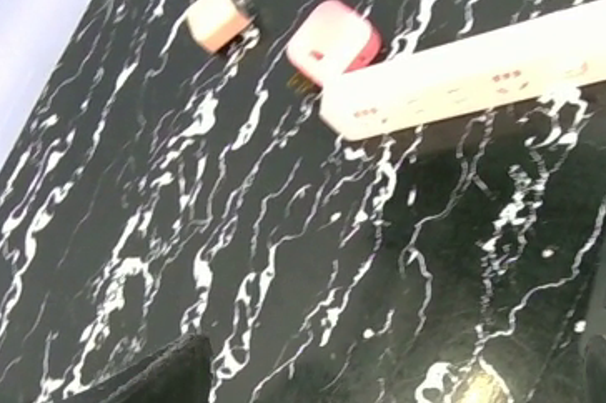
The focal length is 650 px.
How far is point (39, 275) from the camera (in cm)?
59.3
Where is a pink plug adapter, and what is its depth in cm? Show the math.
Position in the image: (335, 42)
Opposite edges: (309, 77), (359, 15)
Size in pixels = √((359 − 309)² + (77 − 15)²) = 80 px
Physical size ≈ 5.9 cm
Distance = focal length × physical size / size in pixels = 650 × 5.9 / 80 = 47.9 cm
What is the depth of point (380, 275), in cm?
43.6
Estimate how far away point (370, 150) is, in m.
0.466
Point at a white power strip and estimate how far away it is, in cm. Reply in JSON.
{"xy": [583, 44], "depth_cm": 37.0}
